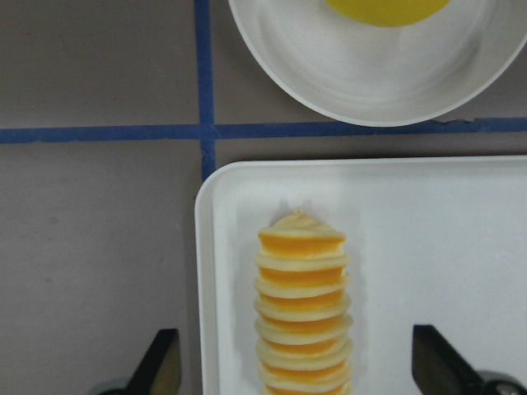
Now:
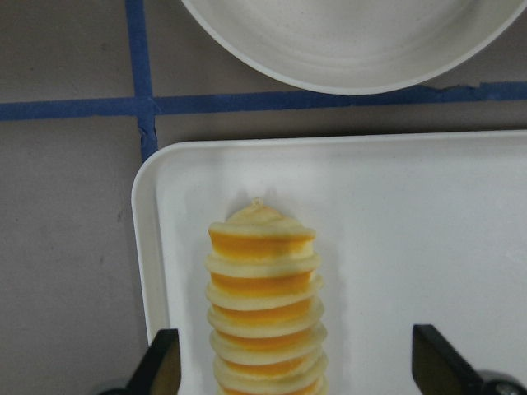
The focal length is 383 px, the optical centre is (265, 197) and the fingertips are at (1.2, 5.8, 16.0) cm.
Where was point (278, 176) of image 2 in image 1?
[314, 190]
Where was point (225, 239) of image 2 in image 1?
[275, 240]
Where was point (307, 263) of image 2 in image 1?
[340, 261]
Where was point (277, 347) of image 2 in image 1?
[315, 329]
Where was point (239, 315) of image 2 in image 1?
[285, 302]
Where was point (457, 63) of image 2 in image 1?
[459, 104]
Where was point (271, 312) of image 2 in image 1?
[312, 300]
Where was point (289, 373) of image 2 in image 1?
[324, 352]
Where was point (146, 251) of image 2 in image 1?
[203, 252]
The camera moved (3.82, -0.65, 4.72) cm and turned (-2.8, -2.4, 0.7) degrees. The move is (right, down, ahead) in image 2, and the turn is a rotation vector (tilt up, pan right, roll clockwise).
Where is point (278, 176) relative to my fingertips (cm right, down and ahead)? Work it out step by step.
Same point in image 1: (314, 190)
Lens distortion: small
Corrected for the turn = (314, 190) rotated by (2.8, 2.4, -0.7) degrees = (330, 170)
Shift in x = 330 - 278 = 52 px
Pixels from centre = 330 - 265 = 65 px
Depth = (focal length * move right - pixels from centre * move ahead) / shift = (383 * 3.82 - 65 * 4.72) / 52 = (1463.06 - 306.8) / 52 = 1156.26 / 52 = 22.2 cm
Right of the camera = (x - centre x) * depth / focal length = (278 - 265) * 22.2 / 383 = 0.8 cm
Down from the camera = (y - centre y) * depth / focal length = (176 - 197) * 22.2 / 383 = -1.2 cm
Offset = (right, down, depth) - fingertips = (0.8, -1.2, 22.2) - (1.2, 5.8, 16.0) = (-0.4, -7.0, 6.2) cm
Between the fingers? no
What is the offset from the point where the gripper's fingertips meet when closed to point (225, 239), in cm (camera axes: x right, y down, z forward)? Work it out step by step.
Same point in image 1: (275, 240)
Lens distortion: small
Corrected for the turn = (275, 240) rotated by (2.8, 2.4, -0.7) degrees = (291, 221)
Shift in x = 291 - 225 = 66 px
Pixels from centre = 291 - 265 = 26 px
Depth = (focal length * move right - pixels from centre * move ahead) / shift = (383 * 3.82 - 26 * 4.72) / 66 = (1463.06 - 122.72) / 66 = 1340.34 / 66 = 20.3 cm
Right of the camera = (x - centre x) * depth / focal length = (225 - 265) * 20.3 / 383 = -2.1 cm
Down from the camera = (y - centre y) * depth / focal length = (239 - 197) * 20.3 / 383 = 2.2 cm
Offset = (right, down, depth) - fingertips = (-2.1, 2.2, 20.3) - (1.2, 5.8, 16.0) = (-3.3, -3.6, 4.3) cm
Between the fingers? no
